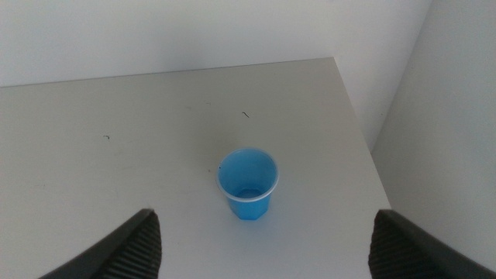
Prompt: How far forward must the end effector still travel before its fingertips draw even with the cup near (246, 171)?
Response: 302 millimetres forward.

